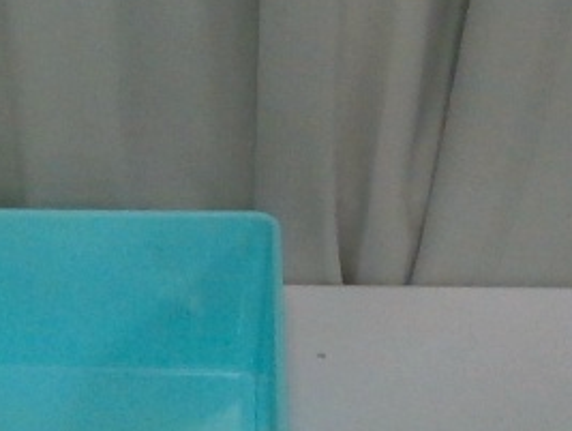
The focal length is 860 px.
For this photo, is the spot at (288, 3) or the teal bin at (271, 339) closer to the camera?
The teal bin at (271, 339)
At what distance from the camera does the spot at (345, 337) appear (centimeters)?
52.2 centimeters
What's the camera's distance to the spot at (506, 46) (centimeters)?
46.6 centimeters
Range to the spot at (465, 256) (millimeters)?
557 millimeters
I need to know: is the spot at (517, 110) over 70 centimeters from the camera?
No
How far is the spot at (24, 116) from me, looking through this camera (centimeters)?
47.5 centimeters
